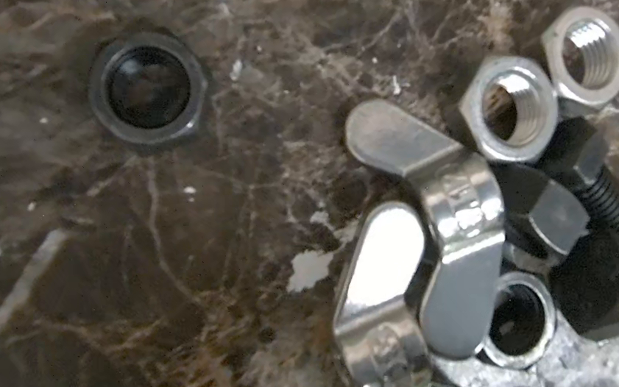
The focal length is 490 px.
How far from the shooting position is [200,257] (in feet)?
0.366

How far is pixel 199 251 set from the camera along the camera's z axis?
111 millimetres

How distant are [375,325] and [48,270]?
64mm

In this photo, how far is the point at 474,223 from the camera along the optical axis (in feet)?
0.331

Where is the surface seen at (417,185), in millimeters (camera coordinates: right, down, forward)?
(24, -2, 104)

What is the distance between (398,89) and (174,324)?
68 millimetres

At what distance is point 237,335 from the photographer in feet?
0.370

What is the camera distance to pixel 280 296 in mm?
114

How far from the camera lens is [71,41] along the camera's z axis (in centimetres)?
10.8

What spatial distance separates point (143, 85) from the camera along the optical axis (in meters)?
0.109

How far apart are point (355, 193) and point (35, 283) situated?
0.212ft

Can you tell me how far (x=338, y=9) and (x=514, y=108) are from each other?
5.0 cm

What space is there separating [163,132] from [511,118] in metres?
0.081

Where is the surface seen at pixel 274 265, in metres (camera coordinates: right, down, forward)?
(-0.006, 0.014, 0.113)

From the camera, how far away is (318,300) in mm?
115

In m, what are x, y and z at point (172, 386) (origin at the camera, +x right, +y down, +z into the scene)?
(-0.026, 0.036, 0.111)

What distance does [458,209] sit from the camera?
10.0 centimetres
